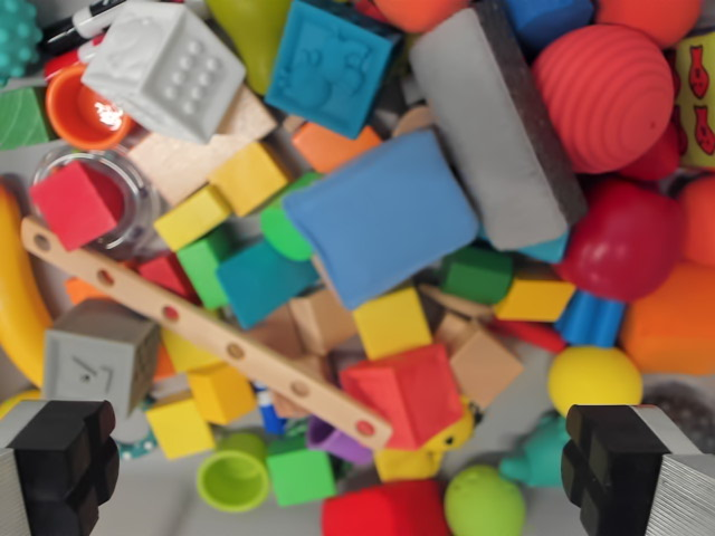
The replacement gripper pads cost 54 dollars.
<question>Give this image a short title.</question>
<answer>Colourful toy clutter below a gripper</answer>
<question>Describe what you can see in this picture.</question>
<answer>A jumble of colourful blocks, balls, cups and other toys covers a light grey surface, with gripper fingers showing at the lower left and right.</answer>
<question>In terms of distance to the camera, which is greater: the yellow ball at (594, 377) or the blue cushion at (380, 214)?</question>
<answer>yellow ball</answer>
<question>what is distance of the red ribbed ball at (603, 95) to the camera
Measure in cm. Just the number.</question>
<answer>29.5</answer>
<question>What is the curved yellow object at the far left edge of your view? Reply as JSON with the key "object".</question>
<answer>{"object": "banana"}</answer>
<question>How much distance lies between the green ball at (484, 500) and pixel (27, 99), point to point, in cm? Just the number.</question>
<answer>41.4</answer>
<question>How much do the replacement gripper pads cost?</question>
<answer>They cost 54 dollars.</answer>
